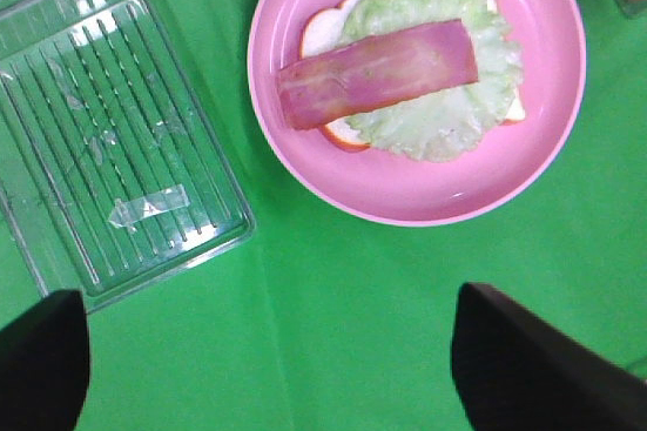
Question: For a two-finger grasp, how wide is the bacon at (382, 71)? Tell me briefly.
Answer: The true width of the bacon at (382, 71) is 1.8 in.

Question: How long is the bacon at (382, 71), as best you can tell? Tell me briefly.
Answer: Tip to tip, the bacon at (382, 71) measures about 4.8 in.

